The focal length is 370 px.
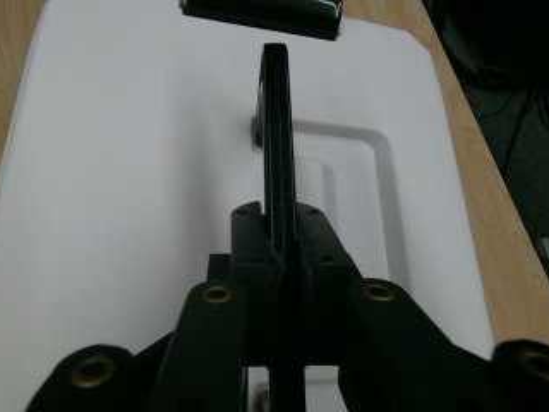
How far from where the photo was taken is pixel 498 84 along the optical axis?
1479 mm

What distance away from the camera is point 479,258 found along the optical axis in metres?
0.37

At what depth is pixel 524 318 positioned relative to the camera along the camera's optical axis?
361mm

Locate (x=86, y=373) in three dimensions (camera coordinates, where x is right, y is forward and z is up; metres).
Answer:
(-0.027, 0.051, -0.024)

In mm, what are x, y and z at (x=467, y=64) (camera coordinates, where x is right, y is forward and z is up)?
(724, 1466, 535)

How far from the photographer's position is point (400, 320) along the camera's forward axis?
6.2cm

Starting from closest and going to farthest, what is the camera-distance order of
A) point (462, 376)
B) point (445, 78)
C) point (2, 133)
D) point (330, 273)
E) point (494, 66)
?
point (462, 376) < point (330, 273) < point (2, 133) < point (445, 78) < point (494, 66)

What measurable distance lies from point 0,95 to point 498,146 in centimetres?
150.6

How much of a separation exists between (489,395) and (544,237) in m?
1.52

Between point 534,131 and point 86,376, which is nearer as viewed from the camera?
point 86,376

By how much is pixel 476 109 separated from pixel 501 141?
5.82 inches

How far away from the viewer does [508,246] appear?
0.38 m

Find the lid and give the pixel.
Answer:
(127, 172)

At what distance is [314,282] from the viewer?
73mm

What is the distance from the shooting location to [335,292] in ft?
0.24

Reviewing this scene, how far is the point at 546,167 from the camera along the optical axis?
142.1 centimetres

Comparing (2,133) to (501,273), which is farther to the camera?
(501,273)
